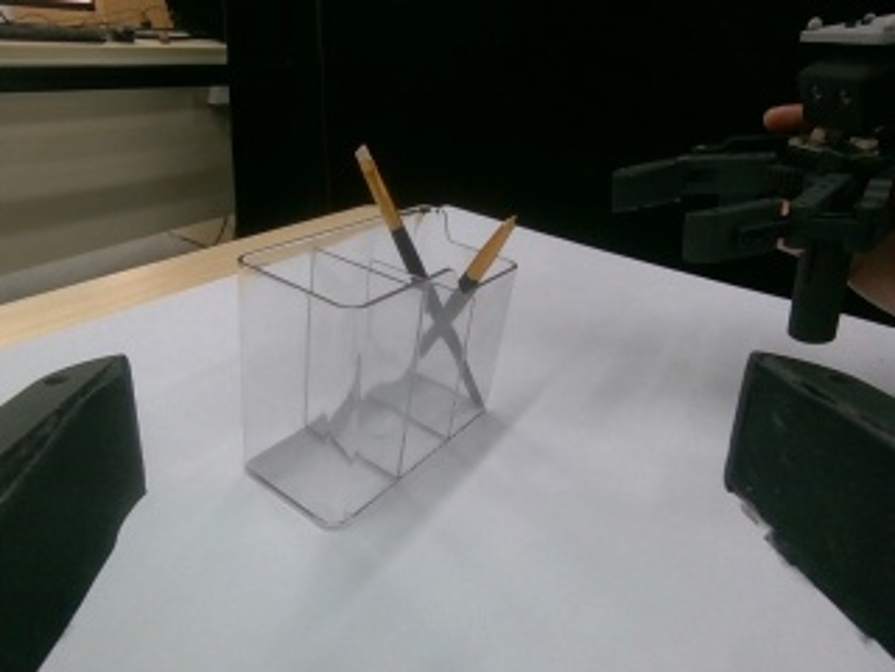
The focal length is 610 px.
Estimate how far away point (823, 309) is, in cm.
32.5
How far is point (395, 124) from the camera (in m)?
1.41
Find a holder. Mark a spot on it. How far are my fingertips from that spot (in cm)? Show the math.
Where the fingertips would meet: pixel (423, 376), depth ≈ 11.4 cm
Holder: pixel (339, 407), depth ≈ 22.5 cm
Ahead = object depth − fingertip depth = 22.5 − 11.4 = 11.1 cm
Right of the fingertips ≈ -2.2 cm
Down from the fingertips ≈ 1.9 cm
Total distance = √(ahead² + right² + down²) = √(11.1² + (-2.2)² + 1.9²) = 11.5 cm
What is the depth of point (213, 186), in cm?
193.7
